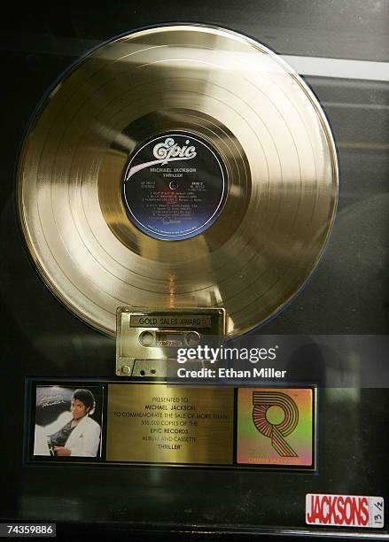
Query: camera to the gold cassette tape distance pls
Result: 98.4 centimeters
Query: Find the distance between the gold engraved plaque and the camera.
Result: 98.8 centimeters
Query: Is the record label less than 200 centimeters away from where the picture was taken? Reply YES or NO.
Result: YES
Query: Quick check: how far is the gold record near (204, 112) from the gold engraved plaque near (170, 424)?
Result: 29.7 centimeters
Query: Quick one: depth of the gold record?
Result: 99.2 centimeters
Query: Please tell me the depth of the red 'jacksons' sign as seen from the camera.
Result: 97.9 centimeters
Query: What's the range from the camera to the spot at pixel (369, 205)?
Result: 98.8 centimeters
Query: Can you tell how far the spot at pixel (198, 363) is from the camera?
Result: 98.6 centimeters
